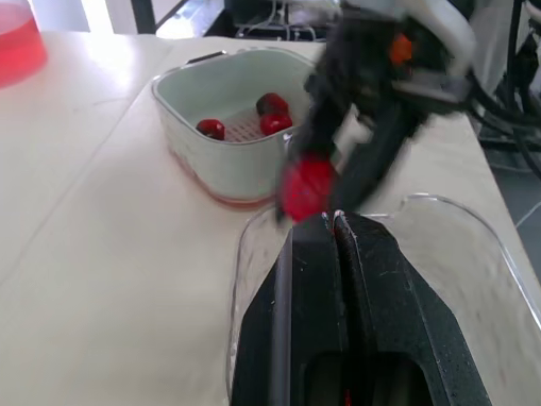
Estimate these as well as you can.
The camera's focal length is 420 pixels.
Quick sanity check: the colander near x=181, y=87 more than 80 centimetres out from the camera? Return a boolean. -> false
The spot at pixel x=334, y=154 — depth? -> In this image, the depth of the spot at pixel x=334, y=154 is roughly 20.4 centimetres.
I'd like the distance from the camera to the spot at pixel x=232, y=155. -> The range from the camera to the spot at pixel x=232, y=155 is 31.2 centimetres.
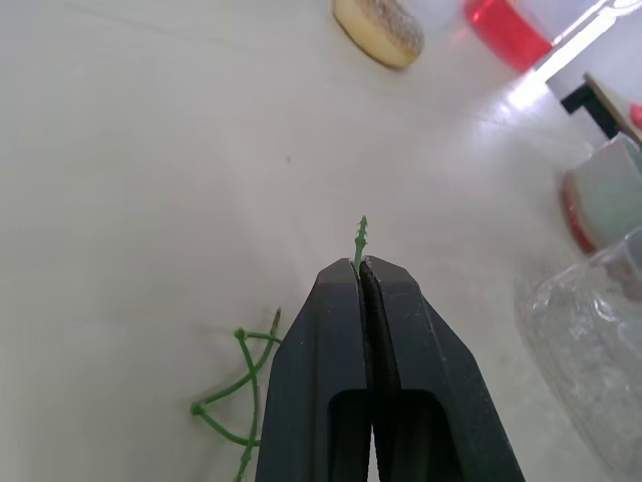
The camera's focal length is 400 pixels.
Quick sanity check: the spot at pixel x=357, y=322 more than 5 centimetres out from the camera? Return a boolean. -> true
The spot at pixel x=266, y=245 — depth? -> In this image, the depth of the spot at pixel x=266, y=245 is roughly 16.9 centimetres.
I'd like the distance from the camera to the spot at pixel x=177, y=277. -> The range from the camera to the spot at pixel x=177, y=277 is 14.0 centimetres.
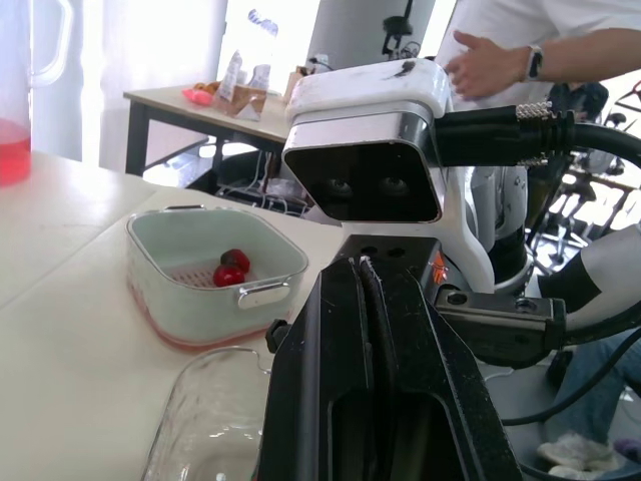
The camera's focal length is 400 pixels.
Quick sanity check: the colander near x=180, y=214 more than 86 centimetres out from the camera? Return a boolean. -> false
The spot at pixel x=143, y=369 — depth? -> In this image, the depth of the spot at pixel x=143, y=369 is roughly 31.3 centimetres.
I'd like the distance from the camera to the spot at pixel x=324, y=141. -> The range from the camera to the spot at pixel x=324, y=141 is 10.4 centimetres.
